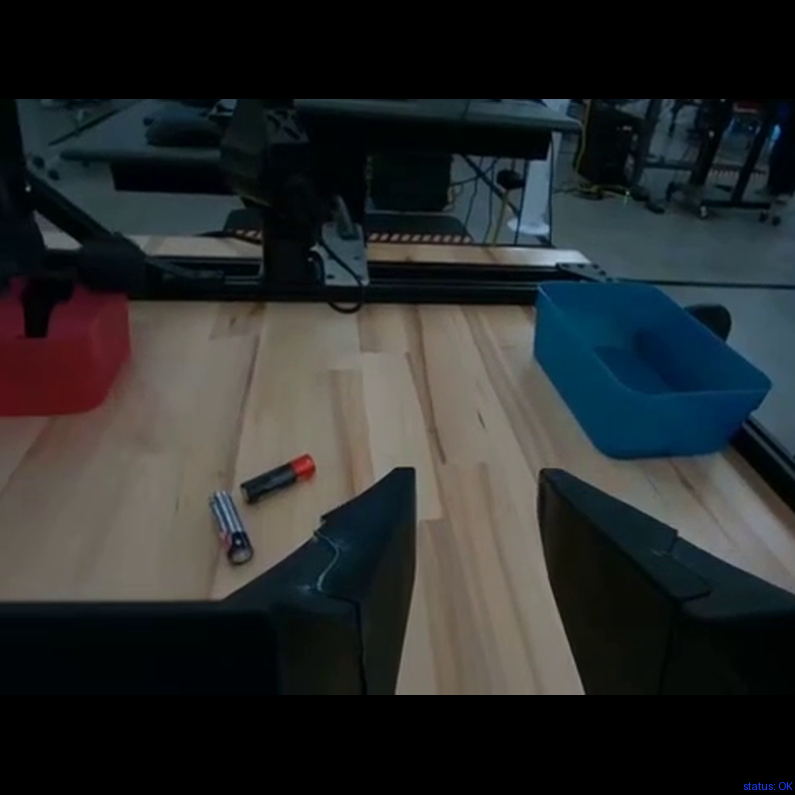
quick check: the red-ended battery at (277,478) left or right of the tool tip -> left
